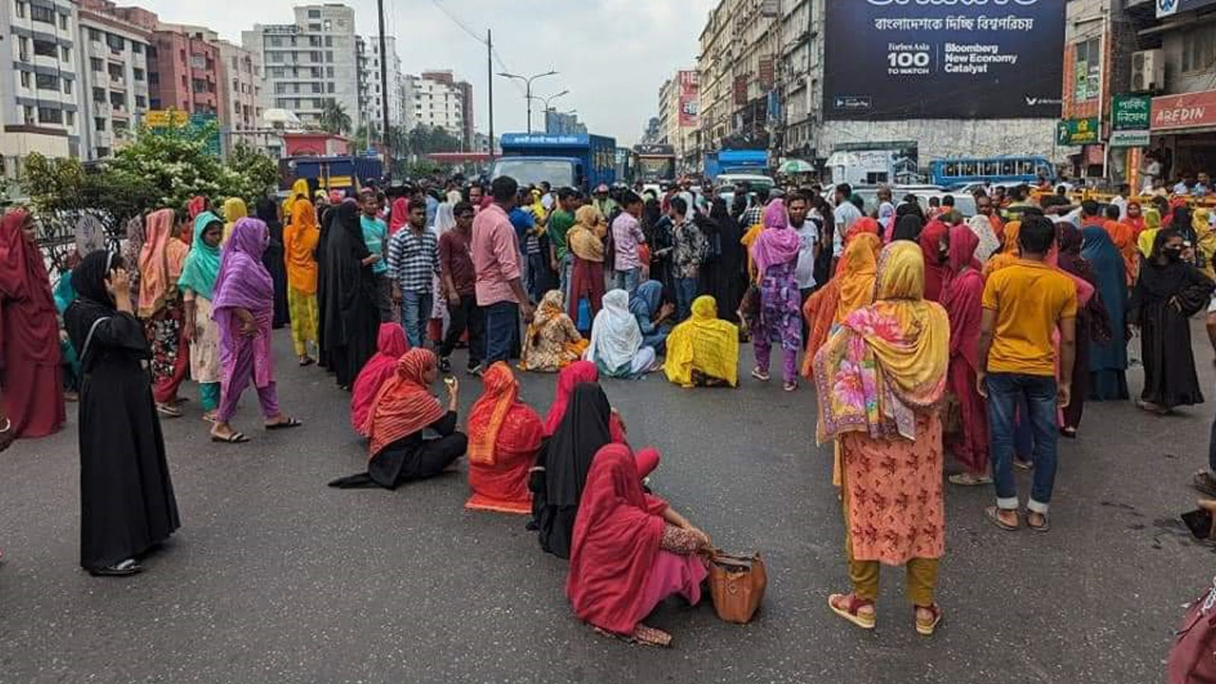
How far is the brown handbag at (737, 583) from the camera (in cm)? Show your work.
Edge pixels: (737, 554), (737, 624)
Physical span ≈ 29.2 cm
Span in the image = 624 - 554 = 70 px
Focal length ≈ 970 px
Depth = focal length · physical span / span in the image = 970 · 29.2 / 70 = 404.6 cm
